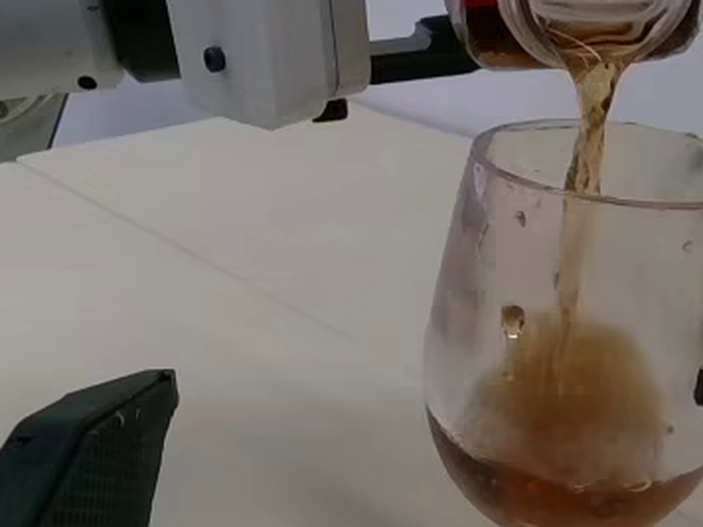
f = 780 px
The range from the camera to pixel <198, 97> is 19.2 centimeters.
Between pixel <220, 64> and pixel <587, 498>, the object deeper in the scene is pixel <220, 64>.
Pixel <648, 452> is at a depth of 15.5 centimeters.
